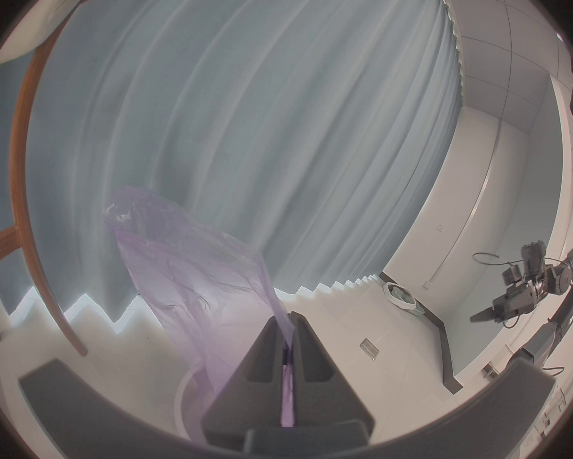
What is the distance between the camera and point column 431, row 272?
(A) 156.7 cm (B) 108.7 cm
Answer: (A) 156.7 cm
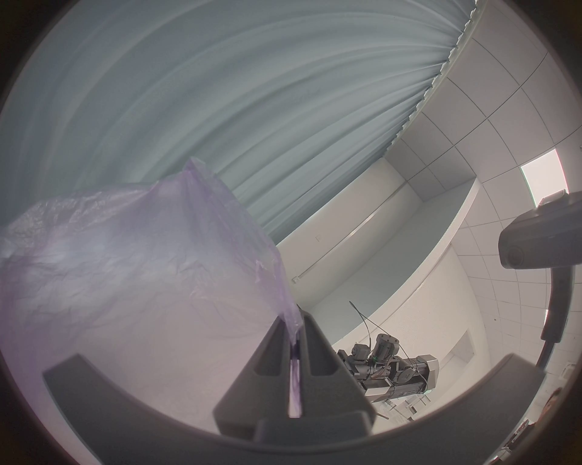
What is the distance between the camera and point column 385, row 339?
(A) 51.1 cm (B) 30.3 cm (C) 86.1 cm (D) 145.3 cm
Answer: (B) 30.3 cm
